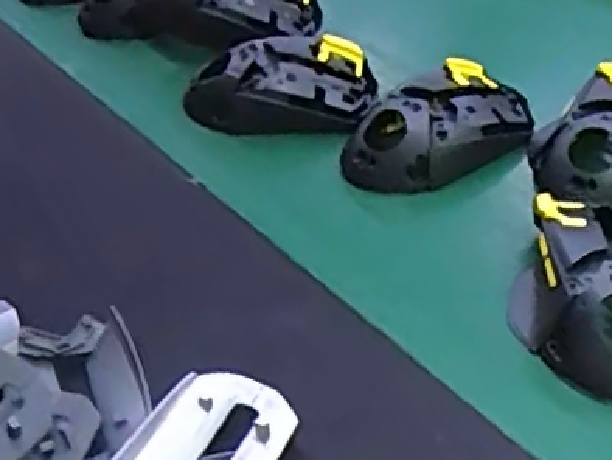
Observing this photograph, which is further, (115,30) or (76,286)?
(115,30)

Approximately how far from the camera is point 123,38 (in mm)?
643

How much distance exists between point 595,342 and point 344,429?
11.7 cm

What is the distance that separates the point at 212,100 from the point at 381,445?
0.266 meters

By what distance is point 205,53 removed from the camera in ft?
1.955

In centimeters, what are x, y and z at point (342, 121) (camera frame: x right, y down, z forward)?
(2.2, -6.5, 54.2)

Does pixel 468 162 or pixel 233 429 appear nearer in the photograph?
pixel 233 429

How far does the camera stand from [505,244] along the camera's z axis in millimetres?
472

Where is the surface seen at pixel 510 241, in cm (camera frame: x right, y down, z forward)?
(10.6, 0.6, 47.2)

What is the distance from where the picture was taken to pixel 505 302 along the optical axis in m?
0.454

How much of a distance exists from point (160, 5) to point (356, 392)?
346 millimetres

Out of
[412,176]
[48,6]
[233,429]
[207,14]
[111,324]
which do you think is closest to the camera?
[233,429]

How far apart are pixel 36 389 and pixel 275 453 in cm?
11.2

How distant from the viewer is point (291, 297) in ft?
1.424

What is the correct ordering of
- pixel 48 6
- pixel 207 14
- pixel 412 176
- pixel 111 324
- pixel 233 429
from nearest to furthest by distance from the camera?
pixel 233 429 < pixel 111 324 < pixel 412 176 < pixel 207 14 < pixel 48 6

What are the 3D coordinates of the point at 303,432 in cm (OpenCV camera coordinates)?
(-0.1, 8.1, 36.9)

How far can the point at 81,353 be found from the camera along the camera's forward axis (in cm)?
41.9

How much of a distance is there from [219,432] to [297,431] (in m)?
0.034

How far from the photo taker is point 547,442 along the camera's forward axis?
0.411 m

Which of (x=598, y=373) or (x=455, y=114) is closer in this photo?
(x=598, y=373)

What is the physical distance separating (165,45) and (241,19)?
6.7 centimetres

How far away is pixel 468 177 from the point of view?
20.32 inches

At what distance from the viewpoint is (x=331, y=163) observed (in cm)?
52.7
